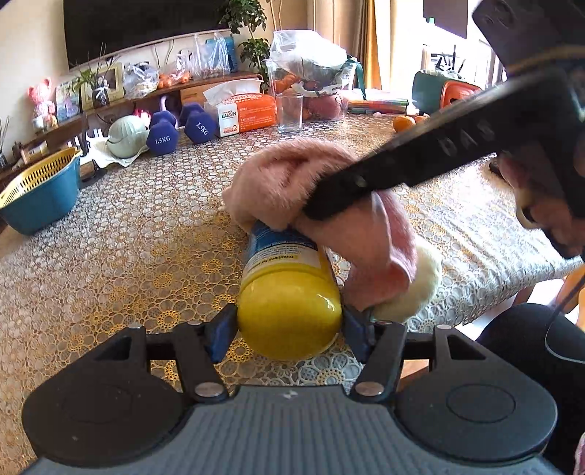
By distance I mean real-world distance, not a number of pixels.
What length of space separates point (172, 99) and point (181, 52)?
0.42m

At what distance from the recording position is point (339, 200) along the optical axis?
0.13 m

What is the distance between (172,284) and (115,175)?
0.33 m

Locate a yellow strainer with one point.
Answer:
(40, 190)

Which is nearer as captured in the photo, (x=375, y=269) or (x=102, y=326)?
(x=375, y=269)

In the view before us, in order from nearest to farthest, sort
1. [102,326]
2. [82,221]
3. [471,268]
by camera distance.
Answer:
[102,326] → [471,268] → [82,221]

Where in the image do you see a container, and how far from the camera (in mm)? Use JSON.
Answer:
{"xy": [289, 292], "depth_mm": 116}

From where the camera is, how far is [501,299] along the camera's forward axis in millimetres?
226

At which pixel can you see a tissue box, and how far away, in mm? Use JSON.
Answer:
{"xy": [245, 110], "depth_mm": 498}

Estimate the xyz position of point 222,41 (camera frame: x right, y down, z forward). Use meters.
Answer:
(-0.426, -1.279, 1.343)

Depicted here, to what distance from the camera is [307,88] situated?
547 millimetres

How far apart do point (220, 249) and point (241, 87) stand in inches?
15.77

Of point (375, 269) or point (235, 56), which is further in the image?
point (235, 56)

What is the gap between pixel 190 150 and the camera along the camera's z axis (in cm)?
47.1

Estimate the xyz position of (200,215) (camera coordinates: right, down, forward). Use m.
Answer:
(-0.105, -0.033, 0.308)

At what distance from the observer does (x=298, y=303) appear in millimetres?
114

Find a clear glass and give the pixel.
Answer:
[290,111]

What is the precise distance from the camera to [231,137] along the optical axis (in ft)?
1.66

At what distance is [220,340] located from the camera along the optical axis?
3.96 inches

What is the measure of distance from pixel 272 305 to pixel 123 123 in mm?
509

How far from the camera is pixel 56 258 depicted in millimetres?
251

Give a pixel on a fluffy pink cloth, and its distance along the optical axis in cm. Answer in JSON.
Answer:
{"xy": [293, 183], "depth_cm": 14.3}
